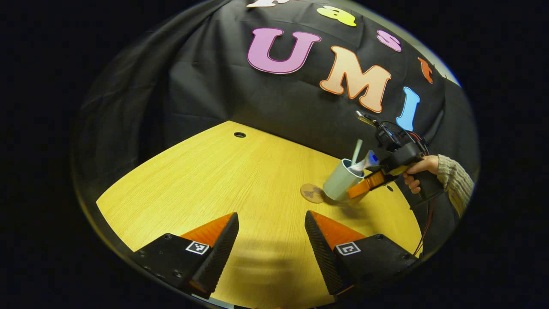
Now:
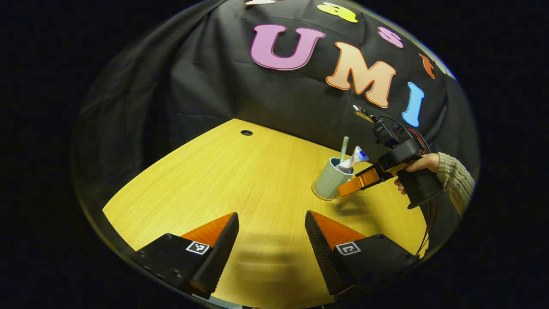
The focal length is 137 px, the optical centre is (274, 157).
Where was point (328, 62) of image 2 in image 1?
[322, 66]
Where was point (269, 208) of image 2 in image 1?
[263, 208]
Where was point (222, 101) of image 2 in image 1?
[218, 103]
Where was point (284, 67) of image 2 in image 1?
[279, 71]
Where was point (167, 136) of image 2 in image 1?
[161, 136]
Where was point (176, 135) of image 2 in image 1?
[170, 135]
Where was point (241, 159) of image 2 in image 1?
[235, 159]
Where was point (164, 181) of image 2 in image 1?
[159, 179]
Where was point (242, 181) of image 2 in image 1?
[236, 181]
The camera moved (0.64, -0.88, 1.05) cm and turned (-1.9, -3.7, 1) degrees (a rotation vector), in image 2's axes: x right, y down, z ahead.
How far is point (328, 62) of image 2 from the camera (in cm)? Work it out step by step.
Same point in image 1: (322, 66)
Lens distortion: too large to triangulate
Estimated depth ≈ 38.4 cm
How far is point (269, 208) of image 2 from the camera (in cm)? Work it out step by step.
Same point in image 1: (263, 208)
Lens distortion: too large to triangulate
Estimated depth ≈ 28.5 cm
